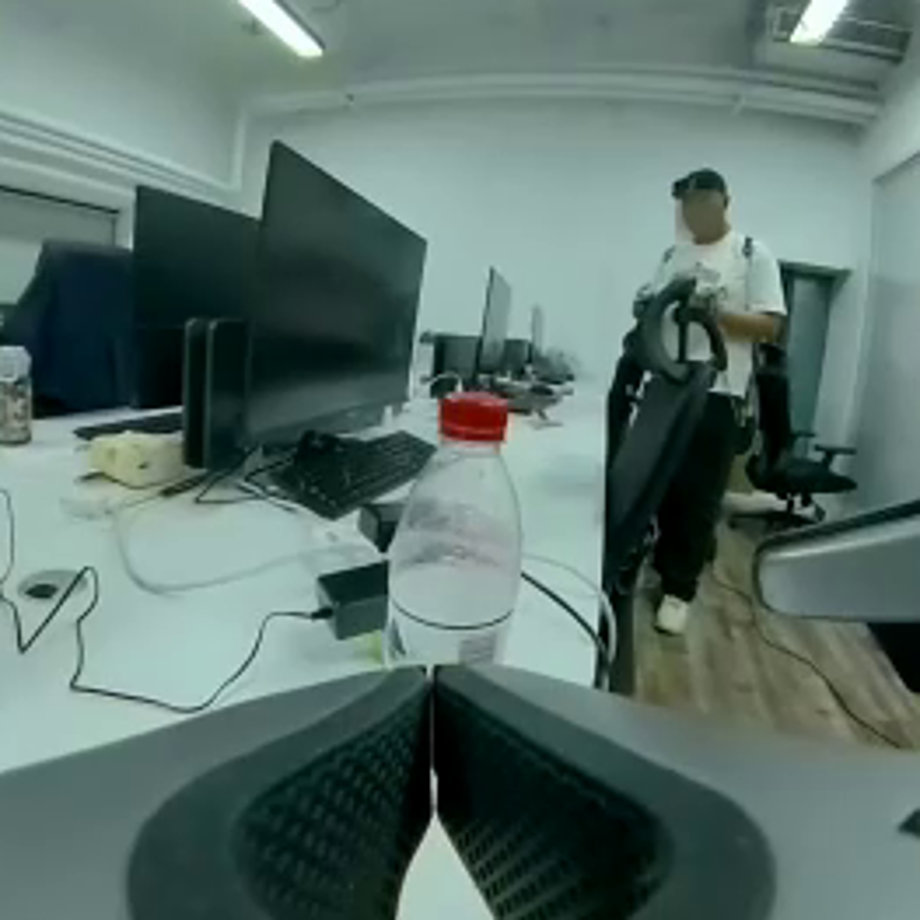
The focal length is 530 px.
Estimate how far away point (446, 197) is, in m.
3.709
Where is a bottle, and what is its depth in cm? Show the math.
Pixel: (456, 543)
Endpoints: (397, 528), (519, 528)
Span in pixels = 519 − 397 = 122 px
True span ≈ 5.8 cm
Distance from the camera = focal length × true span ÷ span in pixels = 530 × 5.8 ÷ 122 = 25.2 cm
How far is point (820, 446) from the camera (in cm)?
250.3
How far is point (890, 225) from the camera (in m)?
2.521
